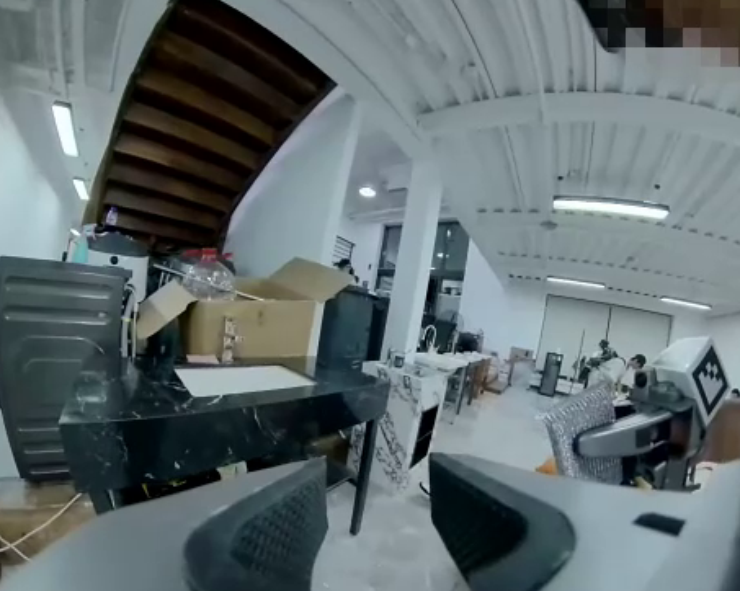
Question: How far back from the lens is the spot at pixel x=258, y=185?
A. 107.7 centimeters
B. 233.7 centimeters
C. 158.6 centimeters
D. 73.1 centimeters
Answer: B

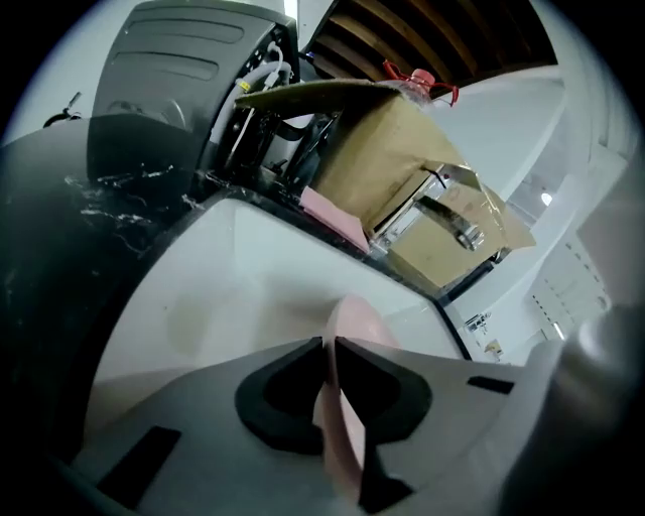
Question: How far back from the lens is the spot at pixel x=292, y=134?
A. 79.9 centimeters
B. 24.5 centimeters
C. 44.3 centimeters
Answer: A

